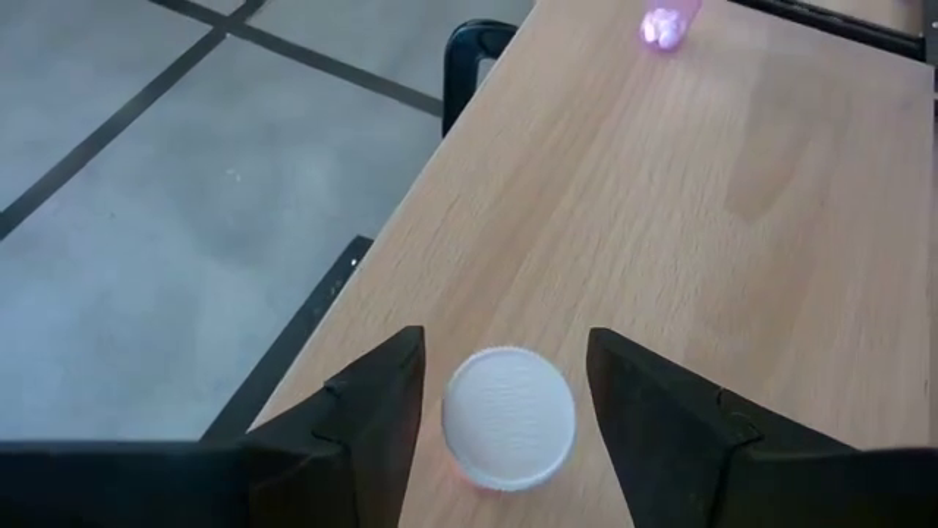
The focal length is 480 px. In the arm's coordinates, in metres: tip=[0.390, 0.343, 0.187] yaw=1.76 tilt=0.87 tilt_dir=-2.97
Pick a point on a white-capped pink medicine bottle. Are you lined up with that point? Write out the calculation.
White-capped pink medicine bottle: at (507, 418)
Spot straight below the gripper: (501, 400)
Offset right in the picture ~ -0.004 m
Offset up in the picture ~ -0.019 m
Picture right, in the arm's axes = (cos(yaw), sin(yaw)) = (cos(1.76), sin(1.76)) = (-0.188, 0.982)
Picture up, in the arm's axes = (-sin(yaw), cos(yaw)) = (-0.982, -0.188)
Move = offset right * picture right + offset up * picture up = -0.004 * (-0.188, 0.982) + (-0.019) * (-0.982, -0.188) = (0.019, 0.000) m
Goal = tip + move = (0.390, 0.343) + (0.019, 0.000) = (0.409, 0.343) m
Length of the move = sqrt(0.019**2 + 0.000**2) = 0.019 m
Lined up (within 0.02 m)? 0.019 < 0.02, so yes
